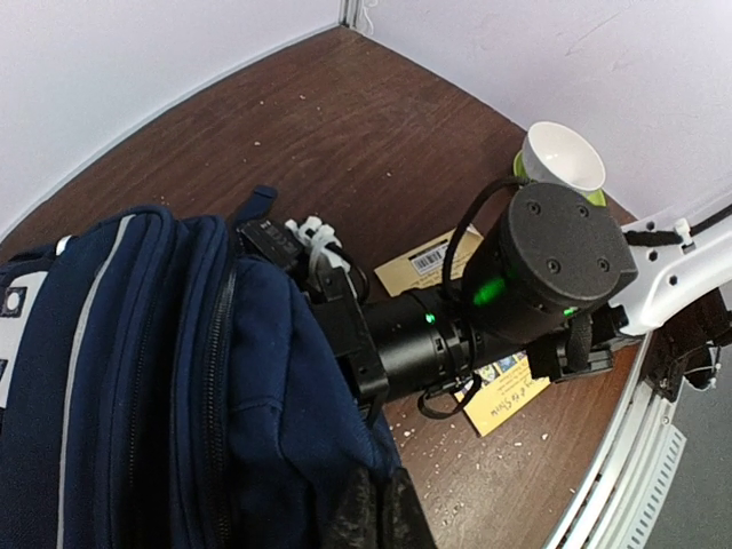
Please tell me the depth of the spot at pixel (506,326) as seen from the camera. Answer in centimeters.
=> 17.2 centimeters
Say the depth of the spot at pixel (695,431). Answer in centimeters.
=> 36.4 centimeters
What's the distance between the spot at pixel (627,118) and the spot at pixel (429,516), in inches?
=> 23.8 inches
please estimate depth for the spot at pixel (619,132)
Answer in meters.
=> 0.497 meters
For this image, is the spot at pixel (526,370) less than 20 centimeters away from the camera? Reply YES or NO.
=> NO
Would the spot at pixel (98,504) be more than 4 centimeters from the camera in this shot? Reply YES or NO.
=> YES
